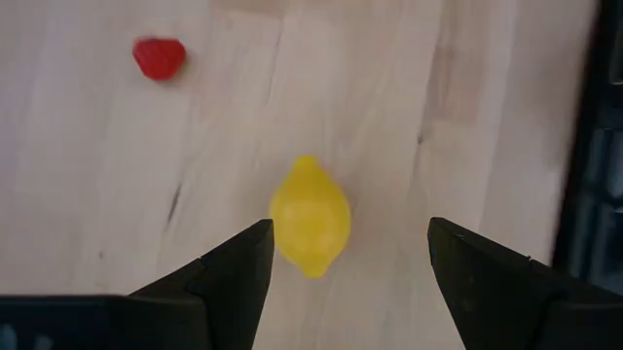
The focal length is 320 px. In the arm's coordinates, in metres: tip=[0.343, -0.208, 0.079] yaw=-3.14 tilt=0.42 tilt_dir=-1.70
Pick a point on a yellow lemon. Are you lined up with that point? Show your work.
Yellow lemon: at (311, 218)
Spot straight below the gripper: (331, 224)
Error right in the image ≈ -0.010 m
Error up in the image ≈ 0.003 m
Image right, in the arm's axes = (cos(yaw), sin(yaw)) = (cos(-3.14), sin(-3.14)) = (-1.000, -0.002)
Image up, in the arm's axes = (-sin(yaw), cos(yaw)) = (0.002, -1.000)
Move = error right · image right + error up · image up = -0.010 · (-1.000, -0.002) + 0.003 · (0.002, -1.000) = (0.010, -0.003) m
Target = tip + move = (0.343, -0.208) + (0.010, -0.003) = (0.353, -0.211) m
Length of the move = √(0.010² + (-0.003)²) = 0.010 m
Lined up (within 0.02 m)? 0.010 < 0.02, so yes
